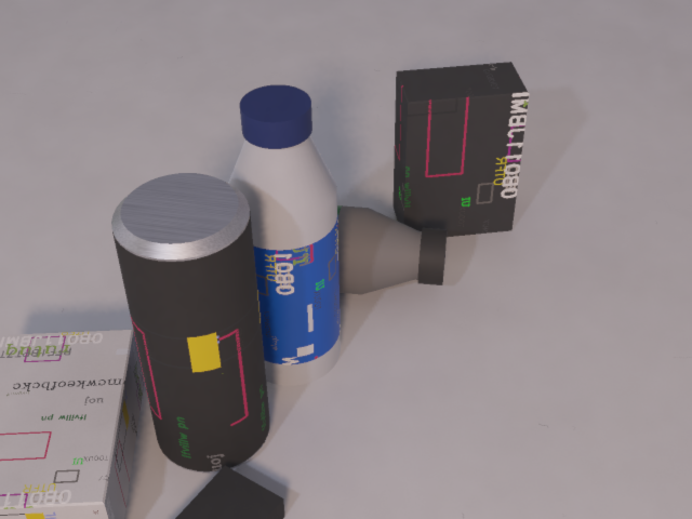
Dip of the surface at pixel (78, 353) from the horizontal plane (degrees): 0
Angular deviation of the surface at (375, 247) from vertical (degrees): 44
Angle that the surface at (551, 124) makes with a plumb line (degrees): 90
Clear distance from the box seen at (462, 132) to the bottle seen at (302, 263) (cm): 8.1
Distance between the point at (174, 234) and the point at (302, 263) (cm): 8.5
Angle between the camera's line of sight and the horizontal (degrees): 40
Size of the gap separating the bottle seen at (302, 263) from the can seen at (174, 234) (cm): 1.3
